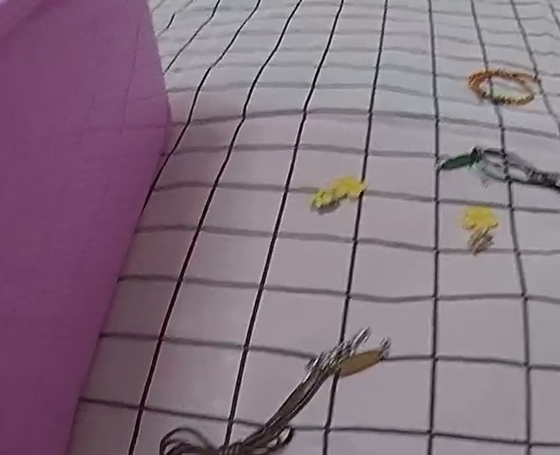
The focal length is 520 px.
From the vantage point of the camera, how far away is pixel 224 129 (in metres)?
0.387

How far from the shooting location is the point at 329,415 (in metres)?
0.226

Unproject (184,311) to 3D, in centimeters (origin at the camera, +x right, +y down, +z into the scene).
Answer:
(-5.2, 4.5, 27.7)

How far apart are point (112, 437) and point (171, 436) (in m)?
0.032

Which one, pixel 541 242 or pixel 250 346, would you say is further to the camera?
pixel 541 242

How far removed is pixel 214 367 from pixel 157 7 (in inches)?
20.84

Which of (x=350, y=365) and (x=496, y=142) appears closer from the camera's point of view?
(x=350, y=365)

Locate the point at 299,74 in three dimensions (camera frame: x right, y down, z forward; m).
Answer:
(0.014, -0.130, 0.424)

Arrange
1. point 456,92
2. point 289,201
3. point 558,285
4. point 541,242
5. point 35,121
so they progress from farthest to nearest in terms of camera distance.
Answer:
point 456,92 > point 289,201 > point 541,242 > point 558,285 > point 35,121

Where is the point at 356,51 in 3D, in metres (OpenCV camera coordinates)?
(0.065, -0.165, 0.454)

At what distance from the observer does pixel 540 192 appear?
1.013 ft

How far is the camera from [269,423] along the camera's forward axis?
227mm

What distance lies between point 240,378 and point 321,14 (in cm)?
41.4

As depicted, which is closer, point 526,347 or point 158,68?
point 526,347

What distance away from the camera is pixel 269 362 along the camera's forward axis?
0.819 feet

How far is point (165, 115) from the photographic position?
380 millimetres

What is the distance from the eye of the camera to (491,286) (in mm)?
260

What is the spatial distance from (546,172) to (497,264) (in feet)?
0.320

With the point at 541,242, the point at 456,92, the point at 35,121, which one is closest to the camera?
the point at 35,121

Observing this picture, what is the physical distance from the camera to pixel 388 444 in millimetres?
210

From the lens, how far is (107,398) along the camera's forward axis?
0.812ft

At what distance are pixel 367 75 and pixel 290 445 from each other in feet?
1.008

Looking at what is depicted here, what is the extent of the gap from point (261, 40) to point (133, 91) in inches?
8.48
